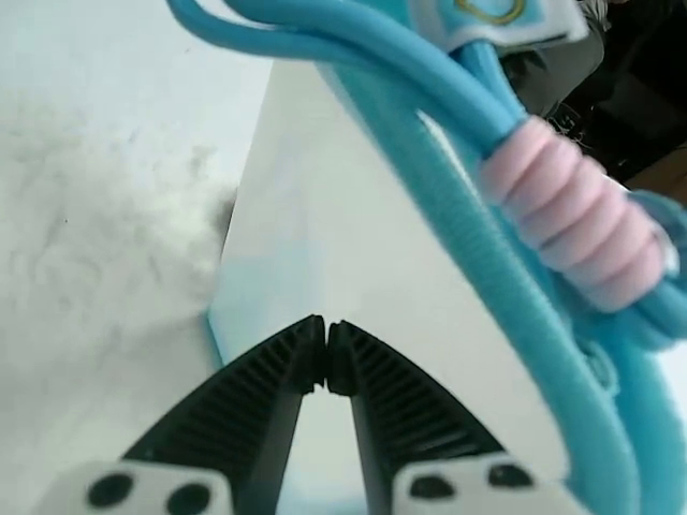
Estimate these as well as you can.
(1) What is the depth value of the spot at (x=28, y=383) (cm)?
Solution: 21.3
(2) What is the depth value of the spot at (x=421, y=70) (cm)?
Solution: 11.3
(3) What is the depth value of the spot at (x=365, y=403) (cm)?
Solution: 9.9
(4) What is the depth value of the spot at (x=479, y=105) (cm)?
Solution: 11.4
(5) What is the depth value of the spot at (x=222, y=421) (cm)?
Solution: 9.4
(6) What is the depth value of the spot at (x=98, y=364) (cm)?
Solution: 22.9
